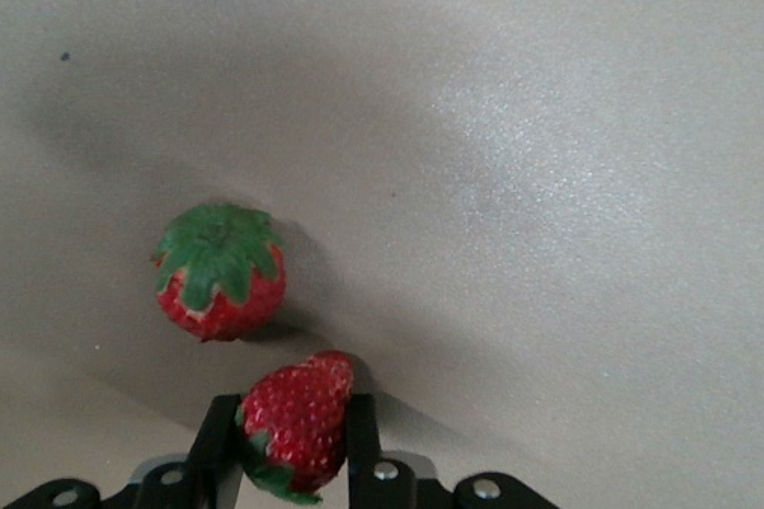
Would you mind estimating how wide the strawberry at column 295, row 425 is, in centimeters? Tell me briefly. The strawberry at column 295, row 425 measures 2.6 centimeters across.
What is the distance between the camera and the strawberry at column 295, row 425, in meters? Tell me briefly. The distance between the lens and the strawberry at column 295, row 425 is 0.135 meters.
